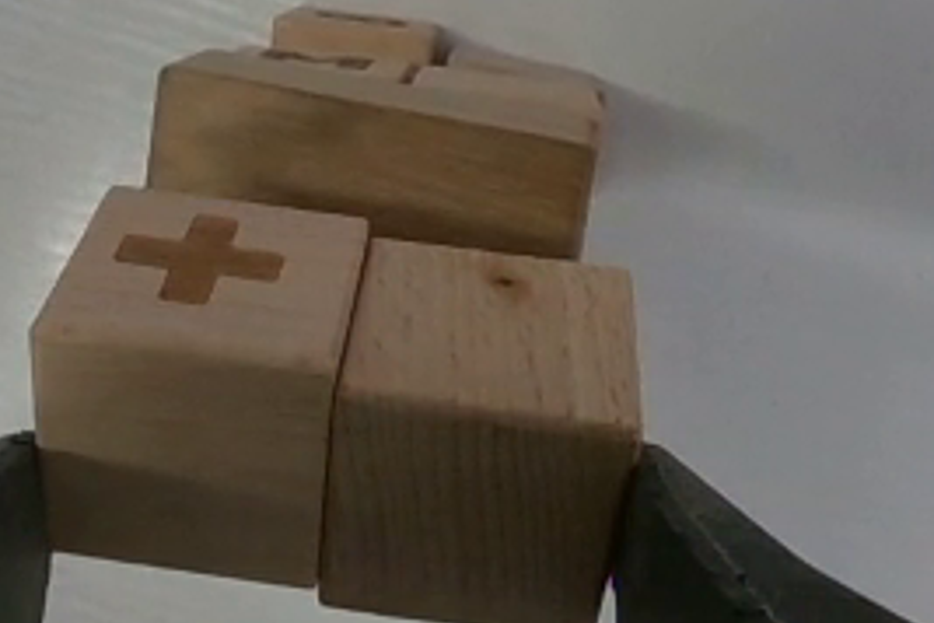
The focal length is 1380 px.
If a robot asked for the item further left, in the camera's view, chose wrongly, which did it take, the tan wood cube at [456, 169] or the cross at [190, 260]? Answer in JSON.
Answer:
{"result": "the tan wood cube"}
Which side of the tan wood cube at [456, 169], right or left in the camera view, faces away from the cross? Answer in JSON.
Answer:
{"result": "right"}
